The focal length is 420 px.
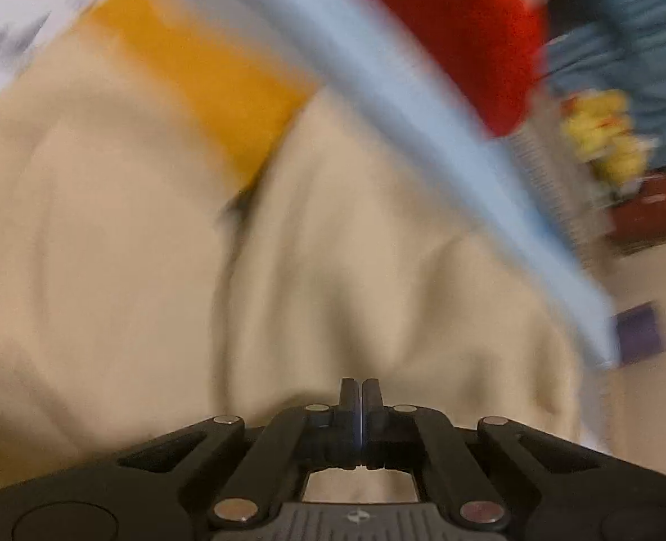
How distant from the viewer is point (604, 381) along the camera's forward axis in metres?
0.97

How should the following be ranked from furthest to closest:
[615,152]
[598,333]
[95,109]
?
[615,152]
[598,333]
[95,109]

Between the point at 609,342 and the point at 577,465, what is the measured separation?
110.9cm

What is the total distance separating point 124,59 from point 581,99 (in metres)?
1.45

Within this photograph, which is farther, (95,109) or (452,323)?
(452,323)

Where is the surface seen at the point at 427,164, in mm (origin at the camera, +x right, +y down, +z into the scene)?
(115, -131, 488)

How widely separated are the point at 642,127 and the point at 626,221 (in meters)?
0.72

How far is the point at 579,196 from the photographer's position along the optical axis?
3.836ft

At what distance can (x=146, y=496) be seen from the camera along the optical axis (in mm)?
59

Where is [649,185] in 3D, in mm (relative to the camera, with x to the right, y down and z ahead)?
(1210, -348, 1236)

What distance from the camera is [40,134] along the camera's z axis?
0.14 metres

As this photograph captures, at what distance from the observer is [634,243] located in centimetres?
118.7

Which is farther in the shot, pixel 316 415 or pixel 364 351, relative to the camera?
pixel 364 351

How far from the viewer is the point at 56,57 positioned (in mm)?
154

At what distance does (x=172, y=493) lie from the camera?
0.06 meters

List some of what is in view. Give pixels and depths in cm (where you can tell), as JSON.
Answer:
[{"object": "large beige garment", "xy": [149, 249]}, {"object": "light blue board", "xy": [430, 136], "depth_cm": 49.4}]

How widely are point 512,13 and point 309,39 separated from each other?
0.28 metres

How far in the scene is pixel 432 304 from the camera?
0.672ft
